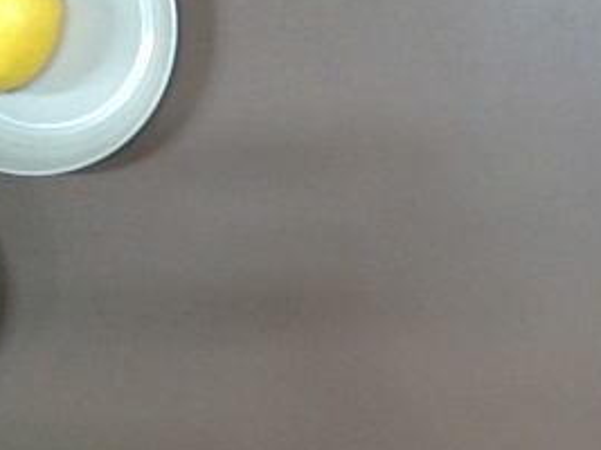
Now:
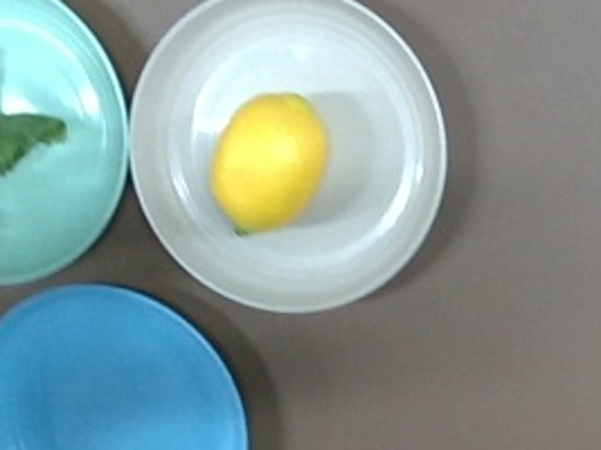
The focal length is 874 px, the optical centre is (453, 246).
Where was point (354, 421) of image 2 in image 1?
[76, 290]
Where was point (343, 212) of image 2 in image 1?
[76, 84]
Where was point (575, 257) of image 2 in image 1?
[297, 154]
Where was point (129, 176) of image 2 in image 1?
out of view
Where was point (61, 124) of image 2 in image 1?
out of view
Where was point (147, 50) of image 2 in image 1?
out of view
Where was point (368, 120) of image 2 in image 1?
out of view
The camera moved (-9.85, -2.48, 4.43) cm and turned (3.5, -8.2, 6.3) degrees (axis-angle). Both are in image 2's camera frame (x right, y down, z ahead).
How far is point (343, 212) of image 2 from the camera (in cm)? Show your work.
Match in image 1: (76, 84)
Lens distortion: small
Without the rotation = (76, 84) rotated by (-3.5, 8.2, -6.3) degrees = (207, 178)
Shift in x = 207 - 343 = -136 px
Pixels from centre = 207 - 453 = -246 px
Depth = (focal length * move right - pixels from centre * move ahead) / shift = (874 * (-9.85) - (-246) * 4.43) / (-136) = (-8608.9 - (-1089.78)) / (-136) = -7519.12 / (-136) = 55.3 cm
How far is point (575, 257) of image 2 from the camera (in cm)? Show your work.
Match in image 1: (297, 154)
Lens distortion: small
Without the rotation = (297, 154) rotated by (-3.5, 8.2, -6.3) degrees = (418, 219)
Shift in x = 418 - 575 = -157 px
Pixels from centre = 418 - 453 = -35 px
Depth = (focal length * move right - pixels from centre * move ahead) / shift = (874 * (-9.85) - (-35) * 4.43) / (-157) = (-8608.9 - (-155.05)) / (-157) = -8453.85 / (-157) = 53.8 cm
